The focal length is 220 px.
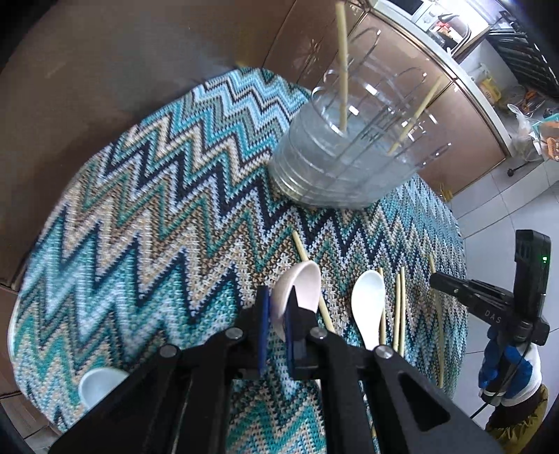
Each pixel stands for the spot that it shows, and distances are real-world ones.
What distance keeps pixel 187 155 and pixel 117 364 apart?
190mm

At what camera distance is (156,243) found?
5.71 inches

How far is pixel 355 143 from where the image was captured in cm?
13.1

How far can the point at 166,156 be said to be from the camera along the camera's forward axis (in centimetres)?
17.6

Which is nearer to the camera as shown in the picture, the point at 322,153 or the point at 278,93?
the point at 322,153

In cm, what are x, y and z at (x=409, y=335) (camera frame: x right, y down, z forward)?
(16.1, 12.1, 20.2)

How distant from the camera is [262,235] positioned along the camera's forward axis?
18.3 centimetres

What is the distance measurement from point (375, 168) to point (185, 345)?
0.20 metres

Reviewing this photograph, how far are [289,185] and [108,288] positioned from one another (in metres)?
0.17

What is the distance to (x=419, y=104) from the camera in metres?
0.16

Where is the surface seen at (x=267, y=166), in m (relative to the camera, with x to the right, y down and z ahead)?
(-0.009, -0.071, 0.213)

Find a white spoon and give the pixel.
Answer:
(367,307)

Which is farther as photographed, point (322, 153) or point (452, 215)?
point (452, 215)

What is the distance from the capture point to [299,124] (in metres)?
0.15

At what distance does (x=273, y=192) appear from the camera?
0.673 feet

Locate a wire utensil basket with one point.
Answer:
(349, 154)

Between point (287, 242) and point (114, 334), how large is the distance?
161 mm

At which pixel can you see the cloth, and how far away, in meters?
(157, 210), 0.155 meters

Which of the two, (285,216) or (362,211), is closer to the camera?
(285,216)

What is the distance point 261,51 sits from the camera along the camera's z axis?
294 mm

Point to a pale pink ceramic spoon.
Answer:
[300,290]
